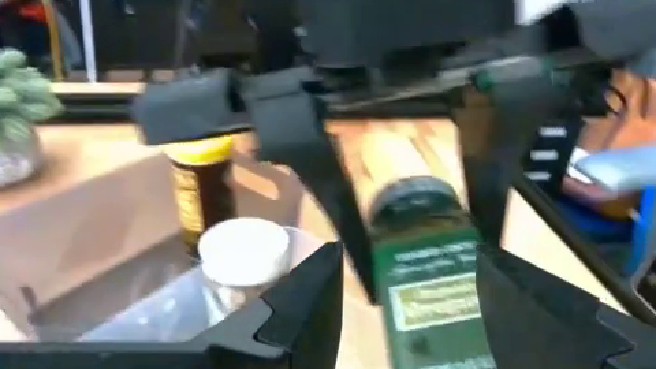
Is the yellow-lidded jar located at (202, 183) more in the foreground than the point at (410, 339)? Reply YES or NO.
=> NO.
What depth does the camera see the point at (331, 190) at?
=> Approx. 6.2 in.
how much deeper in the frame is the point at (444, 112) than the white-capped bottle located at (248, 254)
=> Approx. 18.6 in.
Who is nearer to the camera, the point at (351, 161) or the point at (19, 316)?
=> The point at (19, 316).
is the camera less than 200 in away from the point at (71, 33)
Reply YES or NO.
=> YES.
